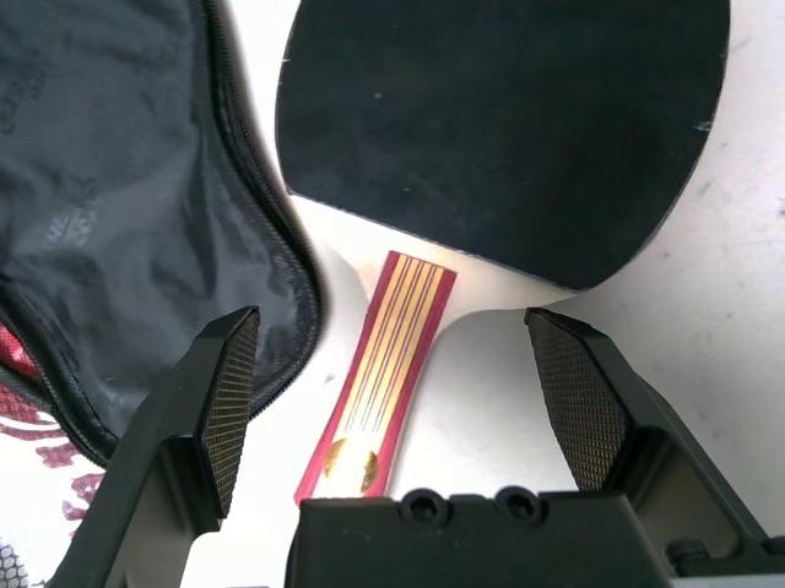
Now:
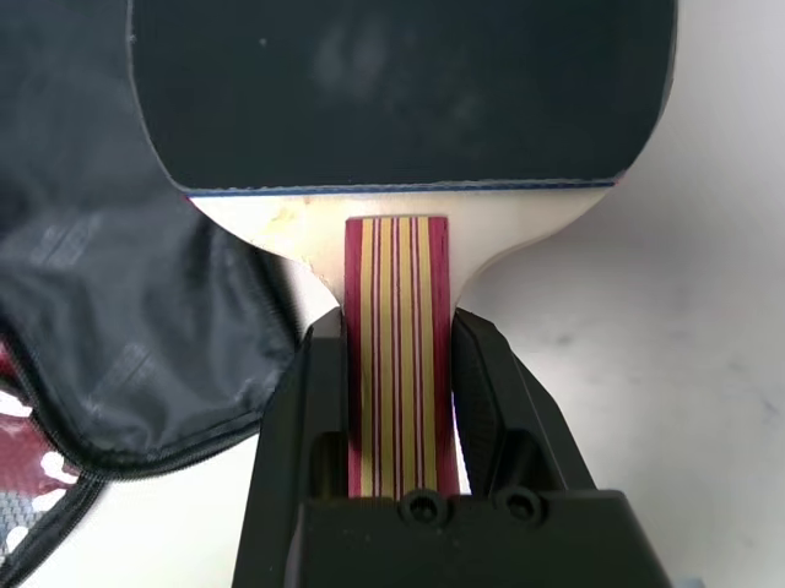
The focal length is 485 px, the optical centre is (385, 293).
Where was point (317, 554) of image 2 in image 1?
on the gripper
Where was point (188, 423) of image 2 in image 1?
hidden
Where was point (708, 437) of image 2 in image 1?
[777, 333]
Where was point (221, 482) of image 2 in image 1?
hidden
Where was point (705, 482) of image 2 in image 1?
out of view
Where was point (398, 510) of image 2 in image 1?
on the gripper
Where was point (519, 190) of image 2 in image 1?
moved
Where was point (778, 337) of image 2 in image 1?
out of view
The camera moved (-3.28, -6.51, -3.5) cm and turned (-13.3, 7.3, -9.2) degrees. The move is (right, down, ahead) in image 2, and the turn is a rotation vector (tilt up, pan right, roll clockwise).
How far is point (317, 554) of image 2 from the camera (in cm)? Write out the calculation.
Match in image 1: it moves with the camera, so can't triangulate
Estimated depth ~ 5.8 cm
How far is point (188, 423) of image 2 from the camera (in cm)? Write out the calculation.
Match in image 1: hidden, so can't triangulate
Estimated depth ~ 22.3 cm
